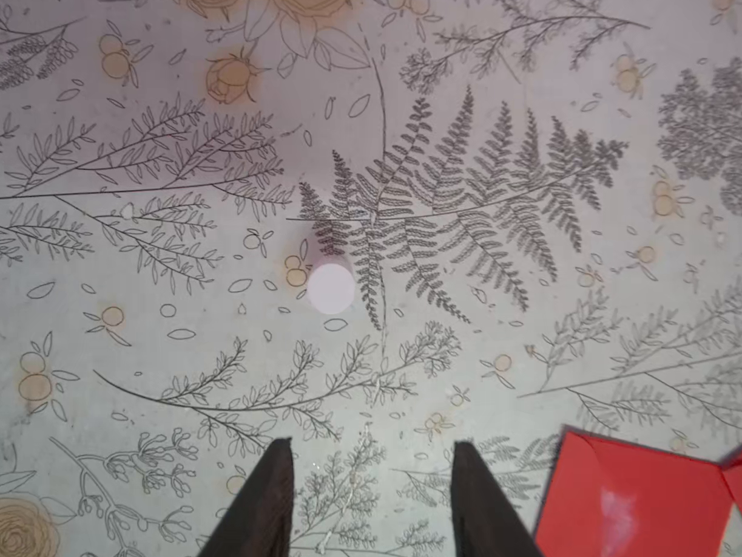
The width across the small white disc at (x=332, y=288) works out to 0.019 m.
